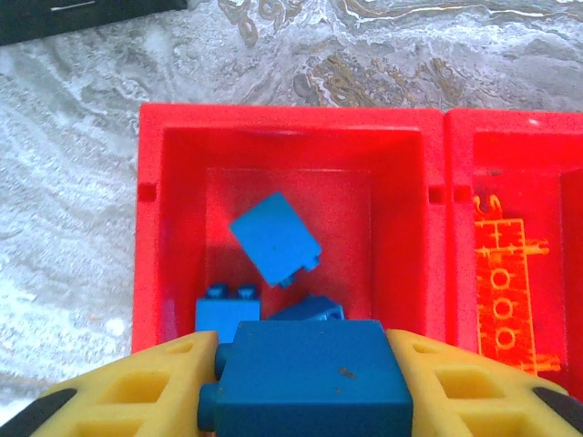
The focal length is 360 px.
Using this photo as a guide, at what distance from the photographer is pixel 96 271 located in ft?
0.680

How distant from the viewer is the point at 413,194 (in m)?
0.150

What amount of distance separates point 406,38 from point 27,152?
9.50 inches

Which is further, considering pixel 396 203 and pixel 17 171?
pixel 17 171

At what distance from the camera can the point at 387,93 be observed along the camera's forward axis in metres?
0.222

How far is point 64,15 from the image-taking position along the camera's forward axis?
199 millimetres

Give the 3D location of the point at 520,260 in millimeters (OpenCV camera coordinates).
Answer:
(123, 23, 193)

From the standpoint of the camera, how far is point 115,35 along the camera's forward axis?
0.707ft

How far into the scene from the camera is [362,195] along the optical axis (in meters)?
0.215

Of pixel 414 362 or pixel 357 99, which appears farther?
pixel 357 99

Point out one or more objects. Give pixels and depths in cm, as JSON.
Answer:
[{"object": "blue lego", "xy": [310, 370], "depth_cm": 6.8}, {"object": "red tray", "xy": [281, 118], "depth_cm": 13.8}]

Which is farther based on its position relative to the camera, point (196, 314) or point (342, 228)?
point (342, 228)

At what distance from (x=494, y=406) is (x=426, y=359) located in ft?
0.049

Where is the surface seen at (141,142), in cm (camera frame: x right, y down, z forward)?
(-5.8, -2.9, 13.4)

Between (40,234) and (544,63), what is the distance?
1.081ft

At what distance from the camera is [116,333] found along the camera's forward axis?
20.6cm

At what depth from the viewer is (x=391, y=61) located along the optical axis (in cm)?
22.3
